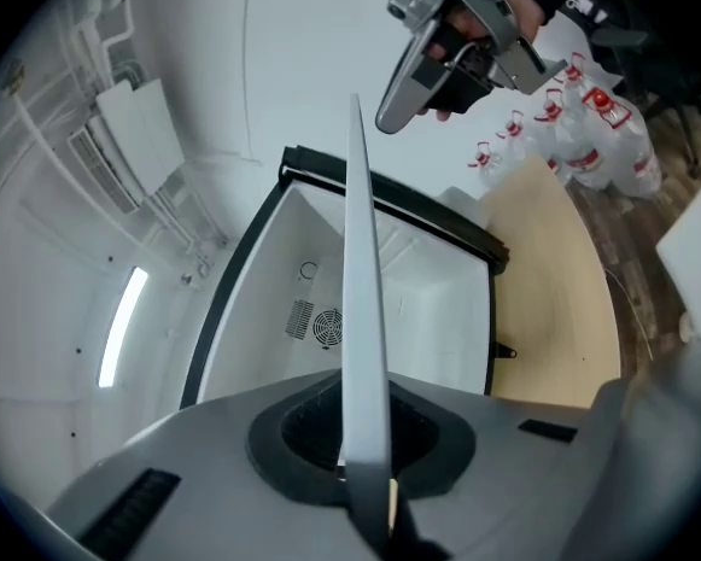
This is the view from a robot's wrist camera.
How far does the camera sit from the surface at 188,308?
approximately 242.8 cm
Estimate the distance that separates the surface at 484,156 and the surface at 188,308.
approximately 408.0 cm
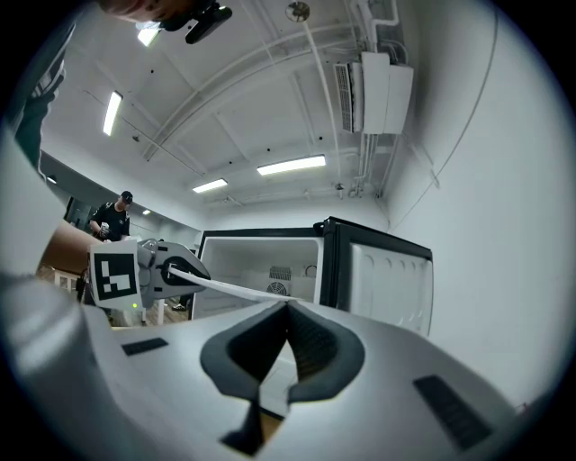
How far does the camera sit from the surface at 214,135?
approximately 227.6 cm
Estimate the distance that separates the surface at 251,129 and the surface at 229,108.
approximately 55.6 cm
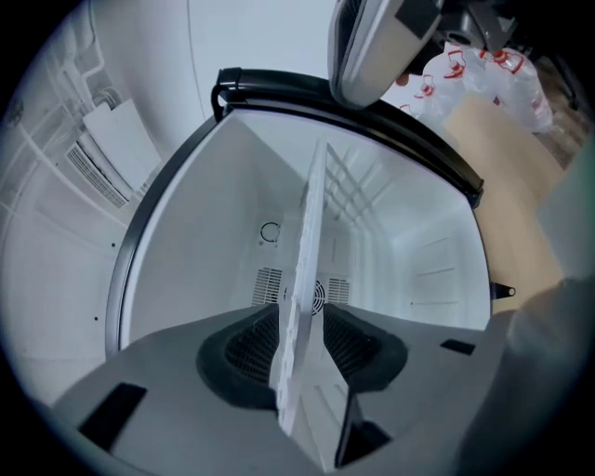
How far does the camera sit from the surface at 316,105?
approximately 12.8 cm
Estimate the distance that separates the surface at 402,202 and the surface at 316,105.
approximately 21.2 cm
